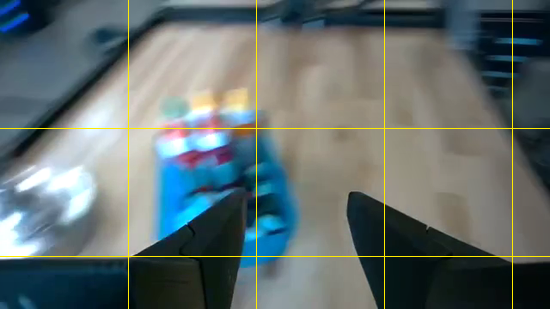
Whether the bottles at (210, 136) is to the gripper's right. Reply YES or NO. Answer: NO.
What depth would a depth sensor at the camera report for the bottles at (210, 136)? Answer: 309 millimetres.
